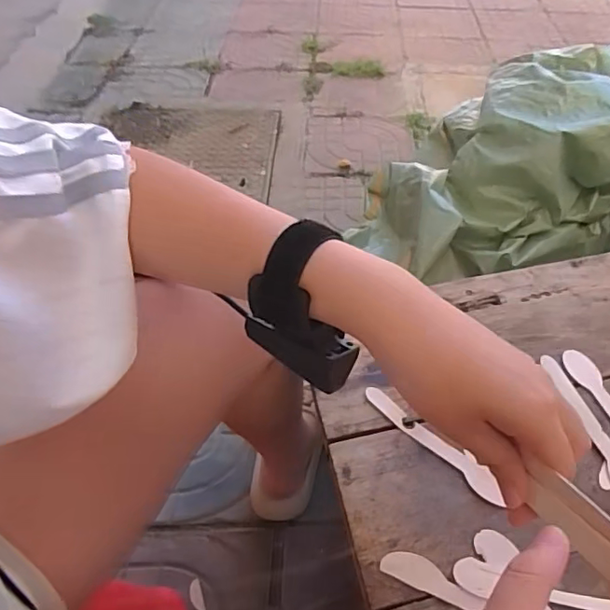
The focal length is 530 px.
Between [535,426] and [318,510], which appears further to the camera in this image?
[318,510]

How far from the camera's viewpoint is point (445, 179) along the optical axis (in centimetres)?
68.6

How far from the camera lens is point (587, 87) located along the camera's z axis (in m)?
0.646

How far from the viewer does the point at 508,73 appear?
2.355 feet

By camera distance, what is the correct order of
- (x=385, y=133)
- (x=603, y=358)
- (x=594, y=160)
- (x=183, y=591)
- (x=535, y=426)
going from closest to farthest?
(x=535, y=426) → (x=603, y=358) → (x=594, y=160) → (x=183, y=591) → (x=385, y=133)

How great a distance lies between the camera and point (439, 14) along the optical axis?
7.664 feet

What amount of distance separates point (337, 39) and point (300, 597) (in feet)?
6.782

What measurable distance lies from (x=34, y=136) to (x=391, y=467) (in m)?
0.310

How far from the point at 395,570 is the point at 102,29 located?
2308mm

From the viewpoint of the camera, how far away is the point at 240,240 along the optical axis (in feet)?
1.070

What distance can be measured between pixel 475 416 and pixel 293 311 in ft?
0.373

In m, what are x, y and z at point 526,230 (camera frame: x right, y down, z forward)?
(0.287, -0.095, 0.672)

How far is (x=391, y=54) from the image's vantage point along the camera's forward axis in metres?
2.083

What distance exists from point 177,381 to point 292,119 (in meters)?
1.414

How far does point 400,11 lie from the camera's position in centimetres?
236.0

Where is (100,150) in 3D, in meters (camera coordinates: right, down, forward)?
(-0.106, -0.080, 0.315)

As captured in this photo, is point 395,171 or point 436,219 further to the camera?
point 395,171

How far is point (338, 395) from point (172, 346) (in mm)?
143

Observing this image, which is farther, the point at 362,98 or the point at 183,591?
the point at 362,98

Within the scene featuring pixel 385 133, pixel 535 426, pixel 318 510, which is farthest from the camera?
pixel 385 133

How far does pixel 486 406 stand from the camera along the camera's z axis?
0.252 metres

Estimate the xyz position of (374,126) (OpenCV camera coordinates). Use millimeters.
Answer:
(215, -522, 1643)

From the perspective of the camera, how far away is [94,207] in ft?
1.015
